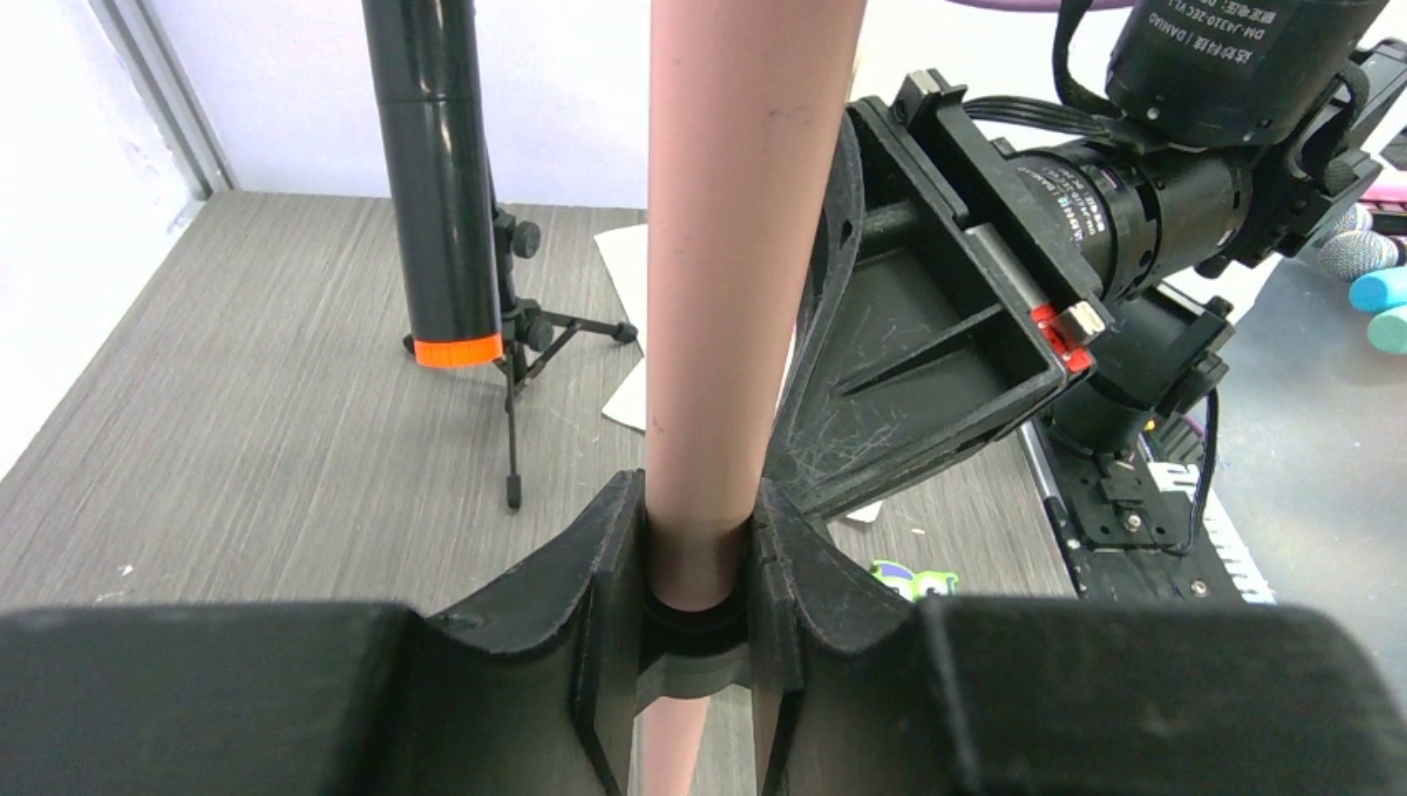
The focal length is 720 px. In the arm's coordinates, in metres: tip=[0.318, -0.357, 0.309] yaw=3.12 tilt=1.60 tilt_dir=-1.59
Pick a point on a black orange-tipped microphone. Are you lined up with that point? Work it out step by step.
Black orange-tipped microphone: at (422, 165)
Spot straight below the gripper: below the picture
Offset right in the picture ≈ -0.095 m
Offset up in the picture ≈ 0.140 m
Picture right, in the arm's axes = (cos(yaw), sin(yaw)) = (cos(3.12), sin(3.12)) = (-1.000, 0.022)
Picture up, in the arm's axes = (-sin(yaw), cos(yaw)) = (-0.022, -1.000)
Move = offset right · picture right + offset up · picture up = -0.095 · (-1.000, 0.022) + 0.140 · (-0.022, -1.000) = (0.092, -0.142) m
Target = tip + move = (0.318, -0.357) + (0.092, -0.142) = (0.410, -0.499) m
Distance to move = √(0.092² + (-0.142)²) = 0.169 m
Lined up (within 0.02 m)? 0.169 ≥ 0.02, so no
